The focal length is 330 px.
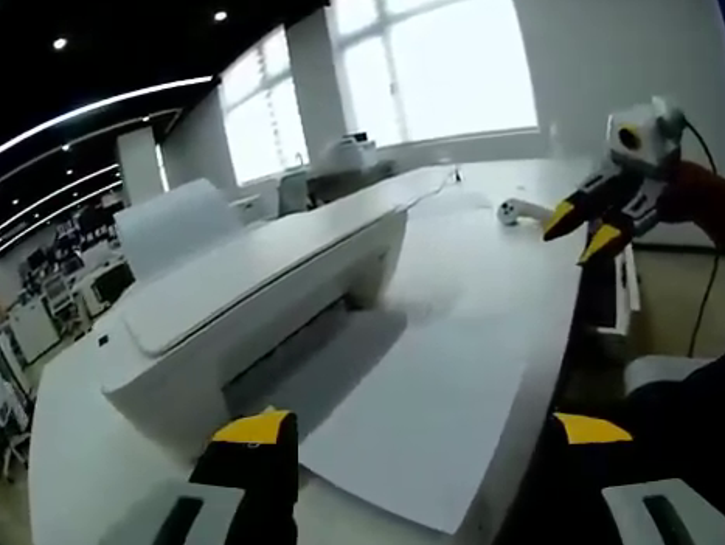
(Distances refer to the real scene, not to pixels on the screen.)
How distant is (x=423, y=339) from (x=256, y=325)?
0.558 ft

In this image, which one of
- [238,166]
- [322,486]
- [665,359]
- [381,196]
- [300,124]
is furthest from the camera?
[238,166]

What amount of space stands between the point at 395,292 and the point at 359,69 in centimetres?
282.1

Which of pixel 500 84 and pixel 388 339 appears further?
pixel 500 84

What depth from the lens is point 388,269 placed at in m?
0.461

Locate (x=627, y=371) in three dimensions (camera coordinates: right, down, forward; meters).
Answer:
(0.375, 0.149, 0.342)

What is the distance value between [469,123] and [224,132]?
144.38 inches

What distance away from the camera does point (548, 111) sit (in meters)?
1.816

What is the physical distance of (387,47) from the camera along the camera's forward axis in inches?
92.67

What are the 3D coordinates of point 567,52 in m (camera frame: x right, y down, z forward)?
(1.317, -1.515, 1.518)

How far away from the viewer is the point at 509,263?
1.697 ft

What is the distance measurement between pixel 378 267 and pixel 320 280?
0.408 ft

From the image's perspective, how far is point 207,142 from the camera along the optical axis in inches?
184.55

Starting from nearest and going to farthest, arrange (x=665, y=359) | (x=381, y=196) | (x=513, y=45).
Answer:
(x=665, y=359)
(x=381, y=196)
(x=513, y=45)

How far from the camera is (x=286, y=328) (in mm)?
406

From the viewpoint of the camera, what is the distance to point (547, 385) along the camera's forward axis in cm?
26.3

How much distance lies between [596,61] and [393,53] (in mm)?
1657

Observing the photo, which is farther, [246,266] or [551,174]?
[551,174]

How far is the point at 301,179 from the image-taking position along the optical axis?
2.736 m

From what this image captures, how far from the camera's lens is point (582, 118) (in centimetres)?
167.9

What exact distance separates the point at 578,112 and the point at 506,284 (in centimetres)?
205.8

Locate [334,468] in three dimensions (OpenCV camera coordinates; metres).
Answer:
(-0.026, 0.146, 0.215)

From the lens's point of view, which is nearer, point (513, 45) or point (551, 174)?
point (551, 174)
